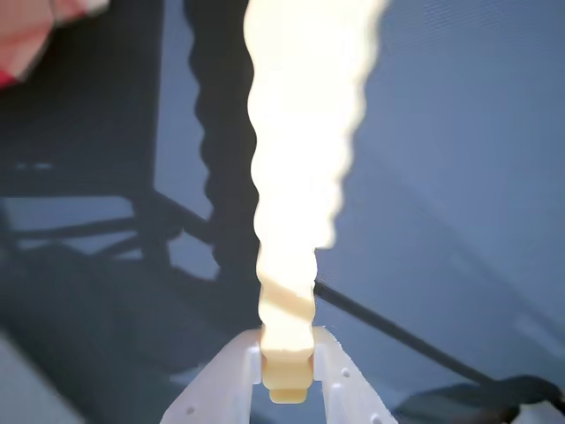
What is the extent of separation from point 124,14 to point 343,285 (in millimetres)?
139

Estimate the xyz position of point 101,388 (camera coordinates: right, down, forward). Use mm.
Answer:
(-91, 91, 180)

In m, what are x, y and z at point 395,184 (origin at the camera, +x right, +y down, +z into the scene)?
(0.056, -0.019, 0.124)

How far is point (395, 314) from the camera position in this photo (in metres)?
0.146

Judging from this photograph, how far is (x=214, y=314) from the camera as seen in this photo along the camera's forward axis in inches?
6.07

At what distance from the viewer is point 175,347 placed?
16.4 centimetres

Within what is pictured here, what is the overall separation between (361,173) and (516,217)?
6.6 cm

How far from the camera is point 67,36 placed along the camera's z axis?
0.113 m

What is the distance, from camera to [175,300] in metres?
0.153

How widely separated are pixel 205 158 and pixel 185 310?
7.7cm

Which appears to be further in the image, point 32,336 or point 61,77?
point 32,336

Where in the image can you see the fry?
[297, 177]

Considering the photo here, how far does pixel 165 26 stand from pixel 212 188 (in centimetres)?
6.0

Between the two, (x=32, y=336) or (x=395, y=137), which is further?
(x=32, y=336)

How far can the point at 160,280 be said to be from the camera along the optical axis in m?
0.149

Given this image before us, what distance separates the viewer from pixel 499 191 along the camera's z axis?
0.121m

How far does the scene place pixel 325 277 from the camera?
0.465 feet
